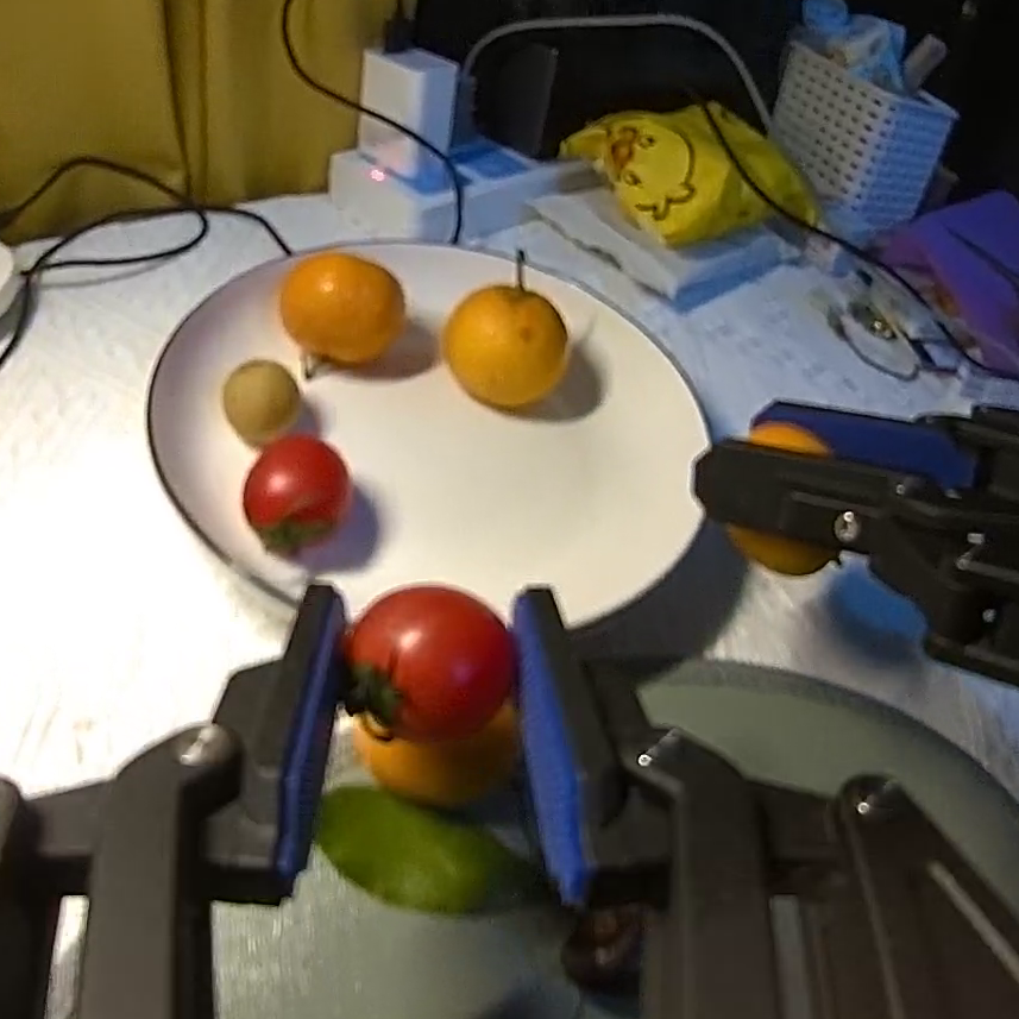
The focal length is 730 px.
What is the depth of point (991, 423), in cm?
14.4
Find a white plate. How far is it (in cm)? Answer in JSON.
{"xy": [571, 495], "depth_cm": 23.2}
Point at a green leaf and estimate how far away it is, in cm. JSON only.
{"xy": [419, 860], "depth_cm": 14.4}
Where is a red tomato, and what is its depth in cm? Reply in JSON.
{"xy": [300, 479], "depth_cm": 19.0}
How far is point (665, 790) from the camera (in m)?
0.071
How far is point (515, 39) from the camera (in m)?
0.335
